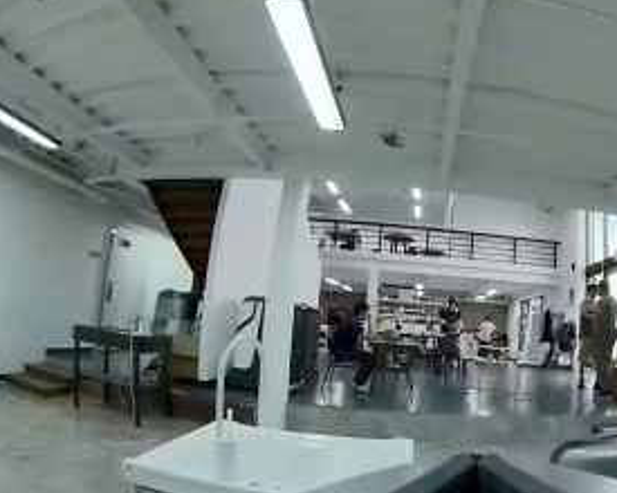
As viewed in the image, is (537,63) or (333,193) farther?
(333,193)

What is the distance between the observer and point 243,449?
94.0 centimetres

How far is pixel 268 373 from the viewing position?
331.7cm

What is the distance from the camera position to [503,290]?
5067 millimetres

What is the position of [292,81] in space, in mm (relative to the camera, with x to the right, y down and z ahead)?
(-179, -1247, 2657)

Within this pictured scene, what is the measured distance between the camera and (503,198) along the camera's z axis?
10.234 feet

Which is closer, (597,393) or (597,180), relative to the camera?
(597,180)

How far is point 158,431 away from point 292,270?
77.90 inches

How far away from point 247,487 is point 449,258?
5245 millimetres

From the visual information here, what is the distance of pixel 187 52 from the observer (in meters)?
2.447

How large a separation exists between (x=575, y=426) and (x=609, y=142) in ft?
9.610

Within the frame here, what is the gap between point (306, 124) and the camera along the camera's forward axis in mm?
3236

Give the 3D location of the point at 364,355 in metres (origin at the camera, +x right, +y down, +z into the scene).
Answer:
(0.616, 1.305, 3.989)

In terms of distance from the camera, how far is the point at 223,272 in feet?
13.424

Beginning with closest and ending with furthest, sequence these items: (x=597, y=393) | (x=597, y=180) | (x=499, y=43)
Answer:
(x=499, y=43) → (x=597, y=180) → (x=597, y=393)

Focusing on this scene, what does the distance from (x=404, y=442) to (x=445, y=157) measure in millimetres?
2559

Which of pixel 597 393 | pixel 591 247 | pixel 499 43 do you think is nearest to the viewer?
pixel 499 43

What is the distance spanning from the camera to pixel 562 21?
1.334 meters

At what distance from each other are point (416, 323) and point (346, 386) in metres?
1.924

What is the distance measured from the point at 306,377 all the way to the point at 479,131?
3.527m

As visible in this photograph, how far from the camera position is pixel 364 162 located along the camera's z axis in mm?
3555

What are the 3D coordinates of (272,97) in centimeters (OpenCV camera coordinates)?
(-34.5, -121.7, 291.7)

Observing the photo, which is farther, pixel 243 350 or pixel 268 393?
pixel 243 350
